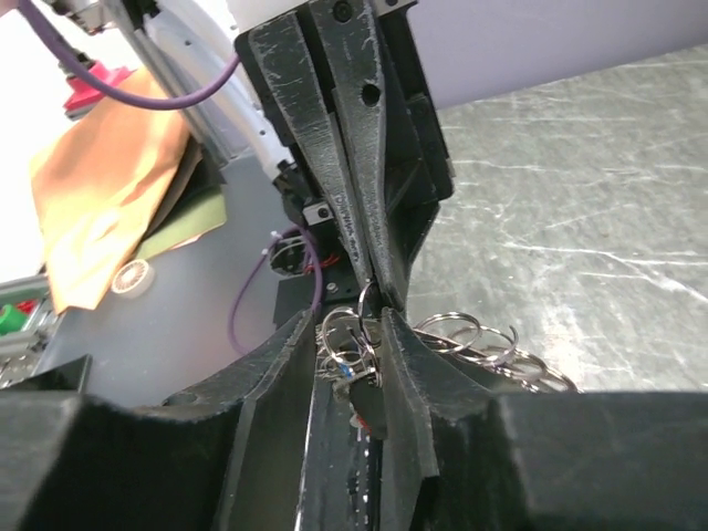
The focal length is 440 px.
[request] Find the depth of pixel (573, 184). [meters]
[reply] Around 0.528 m.
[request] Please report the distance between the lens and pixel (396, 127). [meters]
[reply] Around 0.186 m.
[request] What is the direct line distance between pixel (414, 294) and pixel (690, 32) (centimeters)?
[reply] Around 59.0 cm.
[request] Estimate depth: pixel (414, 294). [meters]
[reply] Around 0.500 m.
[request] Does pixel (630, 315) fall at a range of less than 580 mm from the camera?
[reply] Yep.
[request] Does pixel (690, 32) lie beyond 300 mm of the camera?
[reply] Yep.
